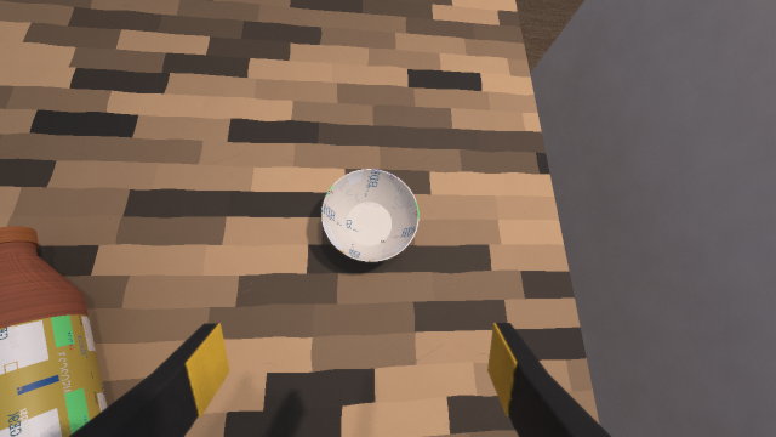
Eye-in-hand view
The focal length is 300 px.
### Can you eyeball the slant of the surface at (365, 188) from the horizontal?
56 deg

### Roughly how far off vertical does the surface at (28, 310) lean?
43 deg

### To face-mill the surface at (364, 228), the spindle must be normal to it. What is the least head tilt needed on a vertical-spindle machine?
0 deg

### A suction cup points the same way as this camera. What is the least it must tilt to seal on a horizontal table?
18 deg

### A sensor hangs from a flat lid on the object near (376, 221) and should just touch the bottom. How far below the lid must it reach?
35 millimetres

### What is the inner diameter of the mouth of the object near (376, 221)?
89 millimetres

